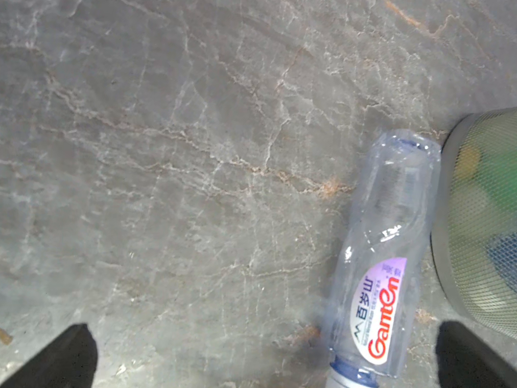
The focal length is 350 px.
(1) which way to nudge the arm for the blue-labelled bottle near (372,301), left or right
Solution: right
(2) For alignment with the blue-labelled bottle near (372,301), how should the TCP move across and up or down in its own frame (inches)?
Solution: 3.0 inches right and 3.7 inches down
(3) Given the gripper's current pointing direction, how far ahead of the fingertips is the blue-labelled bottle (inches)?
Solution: 3.7 inches
